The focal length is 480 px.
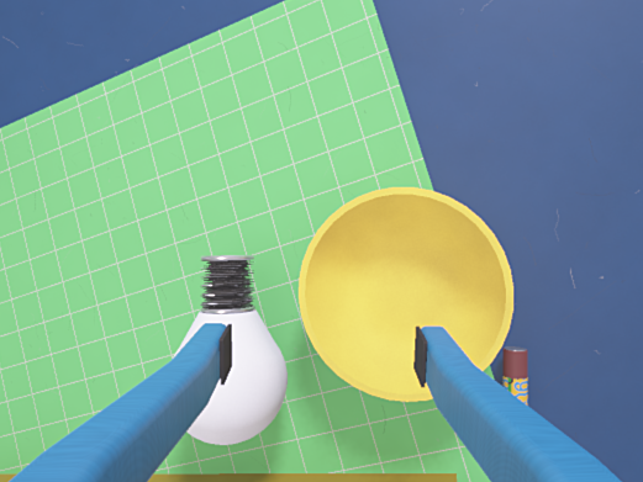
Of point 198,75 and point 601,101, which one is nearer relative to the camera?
point 601,101

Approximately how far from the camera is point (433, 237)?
8.77 inches

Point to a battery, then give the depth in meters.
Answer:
(516, 371), 0.208 meters

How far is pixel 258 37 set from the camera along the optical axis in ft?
0.836

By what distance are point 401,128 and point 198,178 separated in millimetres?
113

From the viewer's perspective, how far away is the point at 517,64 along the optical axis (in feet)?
0.727

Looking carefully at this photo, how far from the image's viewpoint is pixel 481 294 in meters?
0.211

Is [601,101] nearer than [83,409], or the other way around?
[601,101]

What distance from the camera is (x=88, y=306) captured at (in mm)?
280

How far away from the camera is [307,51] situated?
9.74 inches

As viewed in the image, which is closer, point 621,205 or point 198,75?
point 621,205

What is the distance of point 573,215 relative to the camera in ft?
0.704

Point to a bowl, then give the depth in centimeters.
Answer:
(402,286), 22.8 centimeters

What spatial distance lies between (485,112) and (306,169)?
92 mm

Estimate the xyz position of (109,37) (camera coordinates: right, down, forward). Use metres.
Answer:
(-0.125, -0.120, 0.282)

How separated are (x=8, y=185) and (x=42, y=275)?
6.1 cm

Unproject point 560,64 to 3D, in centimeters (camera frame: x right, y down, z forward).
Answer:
(11.0, -8.1, 21.7)

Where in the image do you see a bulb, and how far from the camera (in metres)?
(252, 356), 0.208 metres

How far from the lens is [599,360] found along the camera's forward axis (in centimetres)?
21.1

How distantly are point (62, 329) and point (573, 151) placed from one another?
0.291m
